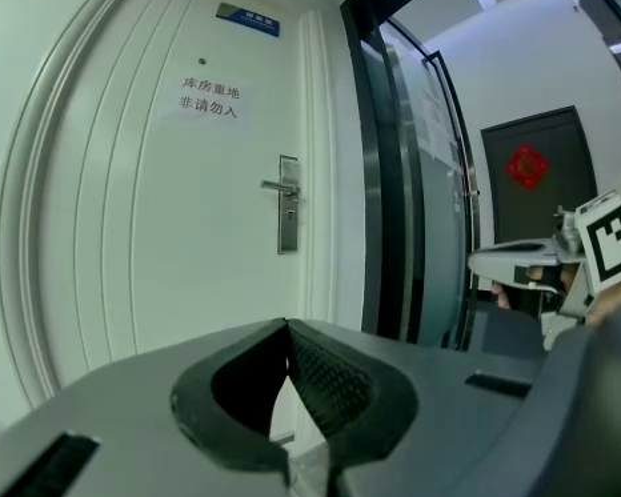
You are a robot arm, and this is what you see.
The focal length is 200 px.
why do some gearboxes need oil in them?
Oil reduces friction and wear between the gears and helps carry heat away.
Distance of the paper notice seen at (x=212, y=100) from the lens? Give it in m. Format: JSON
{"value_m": 0.488}
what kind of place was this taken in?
It's indoors, in front of a closed door with a glass door next to it.
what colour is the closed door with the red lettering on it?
The door is white, with a slight greenish tint.
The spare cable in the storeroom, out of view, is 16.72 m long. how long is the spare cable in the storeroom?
The spare cable is 16.72 m long.
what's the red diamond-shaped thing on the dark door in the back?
a hanging decoration
